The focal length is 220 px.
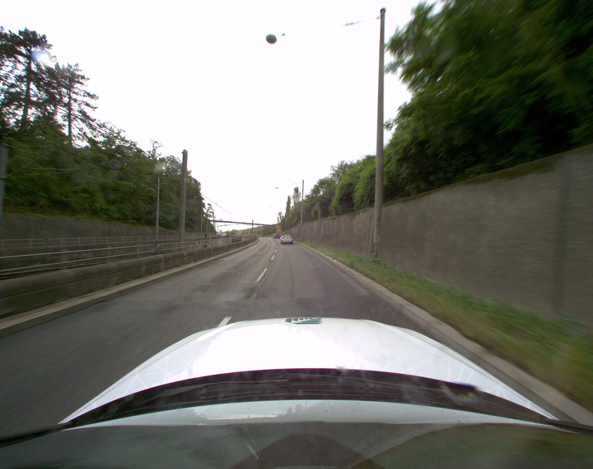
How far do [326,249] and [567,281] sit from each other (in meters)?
13.9

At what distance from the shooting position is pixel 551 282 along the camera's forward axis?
313cm

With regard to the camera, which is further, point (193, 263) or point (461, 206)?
point (193, 263)

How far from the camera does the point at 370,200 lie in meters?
14.4

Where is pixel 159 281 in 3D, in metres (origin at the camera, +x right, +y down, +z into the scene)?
(-4.56, 1.54, 7.15)

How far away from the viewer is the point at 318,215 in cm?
3419

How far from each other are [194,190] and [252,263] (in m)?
76.8

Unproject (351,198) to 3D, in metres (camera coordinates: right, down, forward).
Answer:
(4.19, -2.84, 18.31)

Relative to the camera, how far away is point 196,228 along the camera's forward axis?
7022cm

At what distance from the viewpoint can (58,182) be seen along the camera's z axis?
24.2 m

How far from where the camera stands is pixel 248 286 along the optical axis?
6.53m

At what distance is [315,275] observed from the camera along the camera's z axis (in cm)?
805

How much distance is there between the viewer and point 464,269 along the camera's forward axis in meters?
4.68

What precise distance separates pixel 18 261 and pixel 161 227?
120 ft

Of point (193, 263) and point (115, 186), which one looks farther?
point (115, 186)

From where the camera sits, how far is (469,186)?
4810 millimetres

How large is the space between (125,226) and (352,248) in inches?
1303

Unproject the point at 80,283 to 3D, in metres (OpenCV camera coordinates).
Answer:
(-5.10, 1.14, 5.14)

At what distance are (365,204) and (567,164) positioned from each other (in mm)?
11762

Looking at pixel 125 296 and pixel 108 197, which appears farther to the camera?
pixel 108 197

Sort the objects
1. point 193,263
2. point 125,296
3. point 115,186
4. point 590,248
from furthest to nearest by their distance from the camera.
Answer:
point 115,186 → point 193,263 → point 125,296 → point 590,248

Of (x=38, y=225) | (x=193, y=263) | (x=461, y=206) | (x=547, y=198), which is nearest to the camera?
(x=547, y=198)

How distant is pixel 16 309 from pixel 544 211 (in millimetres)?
8911
